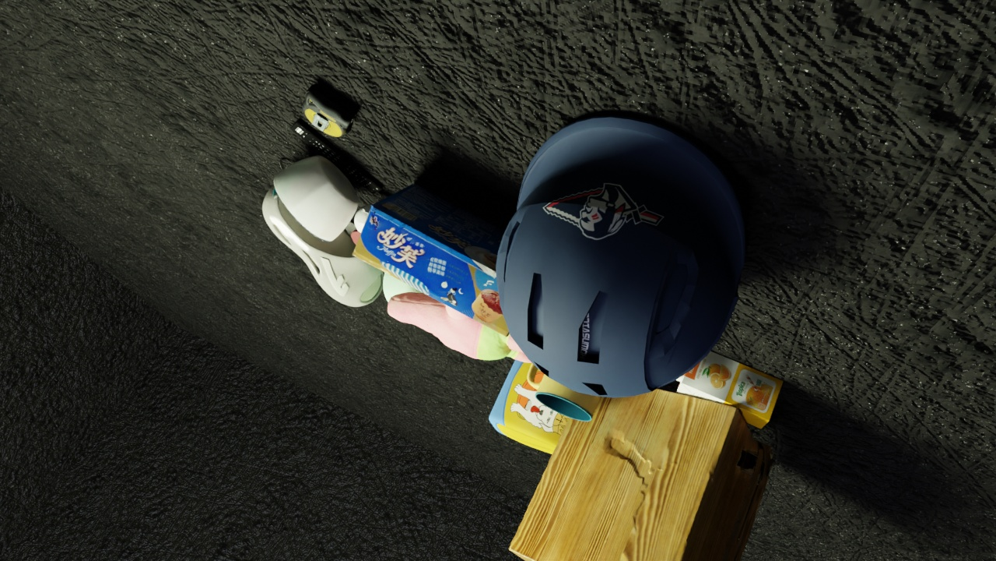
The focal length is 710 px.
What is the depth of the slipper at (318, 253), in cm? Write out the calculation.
Edge pixels: (269, 189), (371, 303)
Actual span parallel to the image plane ≈ 24.3 cm
Apparent span = √((371 − 269)² + (303 − 189)²) = 153 px
Distance = focal length × actual span / apparent span = 710 × 24.3 / 153 = 112.8 cm
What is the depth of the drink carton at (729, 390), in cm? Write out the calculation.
Edge pixels: (678, 378), (770, 418)
Actual span parallel to the image plane ≈ 13.1 cm
Apparent span = √((770 − 678)² + (418 − 378)²) = 100 px
Distance = focal length × actual span / apparent span = 710 × 13.1 / 100 = 93.0 cm
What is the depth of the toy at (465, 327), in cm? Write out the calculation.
Edge pixels: (392, 297), (526, 363)
Actual span parallel to the image plane ≈ 22.1 cm
Apparent span = √((526 − 392)² + (363 − 297)²) = 149 px
Distance = focal length × actual span / apparent span = 710 × 22.1 / 149 = 105.3 cm
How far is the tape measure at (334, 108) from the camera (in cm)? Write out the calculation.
Edge pixels: (305, 94), (352, 122)
Actual span parallel to the image plane ≈ 6.4 cm
Apparent span = √((352 − 305)² + (122 − 94)²) = 55 px
Distance = focal length × actual span / apparent span = 710 × 6.4 / 55 = 82.6 cm
